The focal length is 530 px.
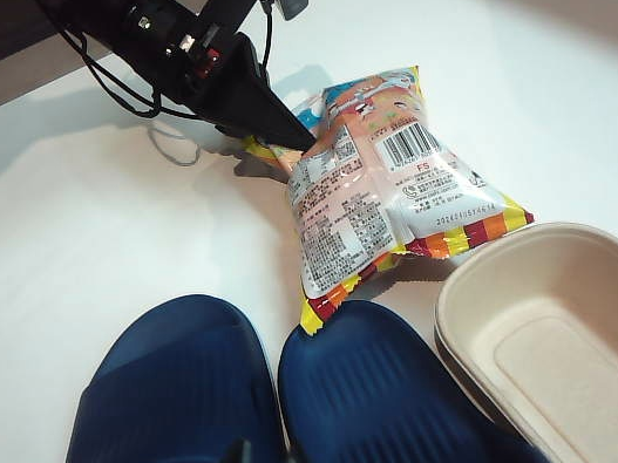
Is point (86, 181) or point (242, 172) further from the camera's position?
point (86, 181)

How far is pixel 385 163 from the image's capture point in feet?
1.024

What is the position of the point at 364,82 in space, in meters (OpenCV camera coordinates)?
(0.037, -0.099, 0.358)

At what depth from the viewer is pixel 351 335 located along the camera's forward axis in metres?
0.297

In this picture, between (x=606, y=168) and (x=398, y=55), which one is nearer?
(x=606, y=168)

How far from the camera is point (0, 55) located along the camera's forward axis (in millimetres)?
2172

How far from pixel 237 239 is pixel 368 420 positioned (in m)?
0.182

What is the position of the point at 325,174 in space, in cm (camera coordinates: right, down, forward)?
(1.0, -3.5, 32.6)

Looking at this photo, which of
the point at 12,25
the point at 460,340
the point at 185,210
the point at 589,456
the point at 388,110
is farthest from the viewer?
the point at 12,25

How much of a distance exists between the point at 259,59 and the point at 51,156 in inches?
8.99

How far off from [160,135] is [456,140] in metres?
0.272

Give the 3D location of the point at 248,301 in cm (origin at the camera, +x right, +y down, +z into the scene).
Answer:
(-4.1, 4.8, 36.1)

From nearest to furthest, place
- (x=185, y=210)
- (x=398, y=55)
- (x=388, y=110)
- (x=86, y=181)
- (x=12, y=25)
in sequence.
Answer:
(x=388, y=110)
(x=185, y=210)
(x=86, y=181)
(x=398, y=55)
(x=12, y=25)

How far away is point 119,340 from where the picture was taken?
327mm

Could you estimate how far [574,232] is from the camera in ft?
0.951

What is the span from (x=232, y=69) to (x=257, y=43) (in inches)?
9.94

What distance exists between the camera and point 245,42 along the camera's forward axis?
34.8 cm

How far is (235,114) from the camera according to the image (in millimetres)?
367

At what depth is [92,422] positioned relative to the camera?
26.2cm

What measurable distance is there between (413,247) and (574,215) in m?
0.130

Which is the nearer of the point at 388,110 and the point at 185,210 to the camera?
the point at 388,110

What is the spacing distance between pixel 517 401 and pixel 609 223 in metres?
0.143

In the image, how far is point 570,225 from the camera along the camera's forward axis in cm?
29.1
